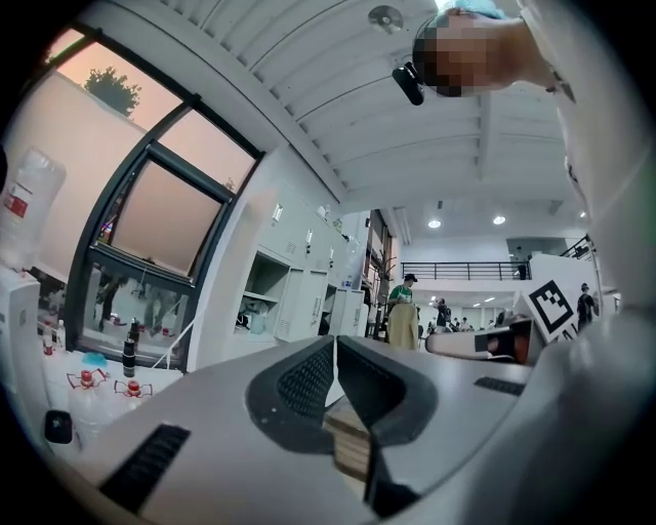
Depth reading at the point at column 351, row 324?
approximately 47.4 in
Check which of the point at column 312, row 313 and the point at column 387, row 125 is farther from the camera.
the point at column 387, row 125
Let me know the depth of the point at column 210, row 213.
approximately 44.8 in
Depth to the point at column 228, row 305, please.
approximately 25.9 in
